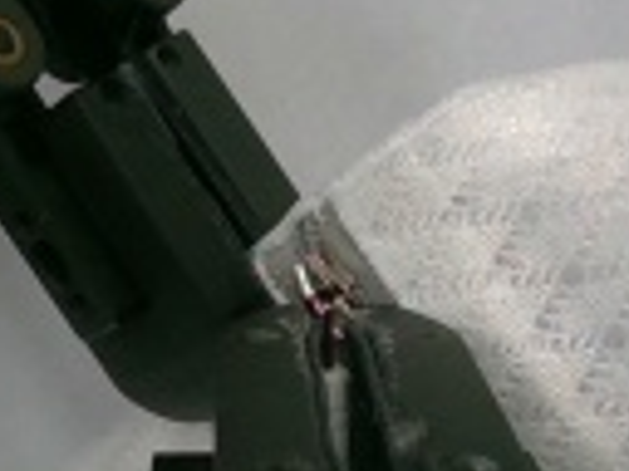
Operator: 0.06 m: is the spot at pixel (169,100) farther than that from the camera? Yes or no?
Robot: Yes
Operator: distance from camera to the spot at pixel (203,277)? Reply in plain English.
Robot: Close to 0.114 m.
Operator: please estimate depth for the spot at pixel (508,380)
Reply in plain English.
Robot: Roughly 0.103 m.
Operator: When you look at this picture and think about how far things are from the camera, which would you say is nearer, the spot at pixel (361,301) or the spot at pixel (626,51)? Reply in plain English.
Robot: The nearer one is the spot at pixel (361,301).
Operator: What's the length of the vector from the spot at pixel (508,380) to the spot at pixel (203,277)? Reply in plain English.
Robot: Best guess: 0.034 m.
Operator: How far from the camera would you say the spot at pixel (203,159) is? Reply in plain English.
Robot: That's 0.124 m.
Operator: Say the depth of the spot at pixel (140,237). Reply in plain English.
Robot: Approximately 0.115 m.
